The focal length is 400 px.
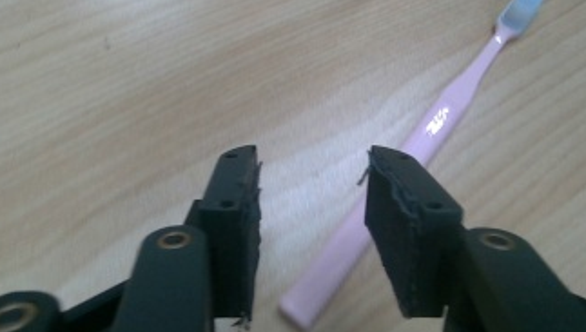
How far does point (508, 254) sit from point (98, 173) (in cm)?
13.3

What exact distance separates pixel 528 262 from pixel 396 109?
10.4 cm

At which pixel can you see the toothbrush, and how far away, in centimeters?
[434, 126], 16.2 centimeters

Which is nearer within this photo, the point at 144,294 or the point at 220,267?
the point at 144,294

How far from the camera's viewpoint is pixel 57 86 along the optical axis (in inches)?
6.19

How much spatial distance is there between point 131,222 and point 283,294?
0.194ft

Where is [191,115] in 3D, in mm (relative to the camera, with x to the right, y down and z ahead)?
(-40, -20, 156)

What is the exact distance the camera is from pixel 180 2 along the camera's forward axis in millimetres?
179

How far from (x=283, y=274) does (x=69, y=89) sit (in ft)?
0.37

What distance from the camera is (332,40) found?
0.578 feet

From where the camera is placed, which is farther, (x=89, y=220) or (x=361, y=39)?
(x=361, y=39)

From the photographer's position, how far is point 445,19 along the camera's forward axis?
0.19 m

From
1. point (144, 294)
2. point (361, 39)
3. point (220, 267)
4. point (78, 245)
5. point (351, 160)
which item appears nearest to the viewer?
point (144, 294)

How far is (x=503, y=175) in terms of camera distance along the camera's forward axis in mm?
155

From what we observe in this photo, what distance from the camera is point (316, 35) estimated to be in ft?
0.58

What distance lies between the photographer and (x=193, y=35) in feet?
0.56

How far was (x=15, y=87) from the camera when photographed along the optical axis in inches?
6.13

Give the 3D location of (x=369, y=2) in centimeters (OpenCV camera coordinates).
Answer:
(3.5, -7.6, 18.7)
